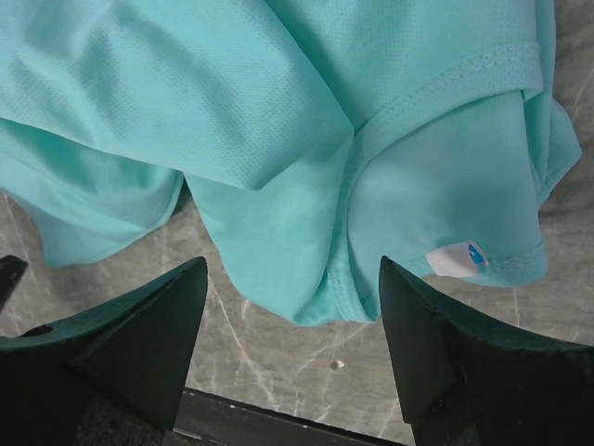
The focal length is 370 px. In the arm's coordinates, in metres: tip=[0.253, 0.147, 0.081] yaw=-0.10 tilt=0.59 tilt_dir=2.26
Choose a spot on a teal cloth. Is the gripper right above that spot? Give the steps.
Teal cloth: pixel (339, 134)
Where the gripper would land: (344, 209)
Gap right in the image ≈ 0.004 m
Gap up in the image ≈ 0.047 m
Image right, in the arm's axes = (cos(yaw), sin(yaw)) = (cos(-0.10), sin(-0.10)) = (0.995, -0.100)
Image up, in the arm's axes = (-sin(yaw), cos(yaw)) = (0.100, 0.995)
Move = gap right × image right + gap up × image up = 0.004 × (0.995, -0.100) + 0.047 × (0.100, 0.995) = (0.009, 0.046) m
New position = tip + move = (0.253, 0.147) + (0.009, 0.046) = (0.262, 0.193) m
Length of the move = √(0.009² + 0.046²) = 0.047 m
Lined up (within 0.02 m)? 0.047 ≥ 0.02, so no
